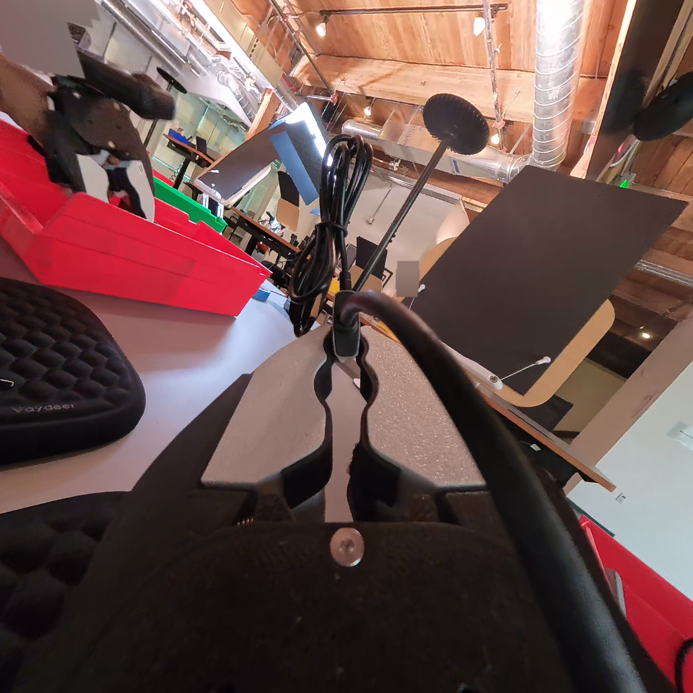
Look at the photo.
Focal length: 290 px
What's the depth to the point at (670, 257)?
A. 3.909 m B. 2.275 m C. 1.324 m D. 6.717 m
A
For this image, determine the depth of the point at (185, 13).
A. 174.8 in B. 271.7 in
A
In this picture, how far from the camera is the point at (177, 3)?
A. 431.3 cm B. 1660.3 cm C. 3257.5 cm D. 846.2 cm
A
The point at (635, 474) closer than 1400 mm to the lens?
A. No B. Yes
A
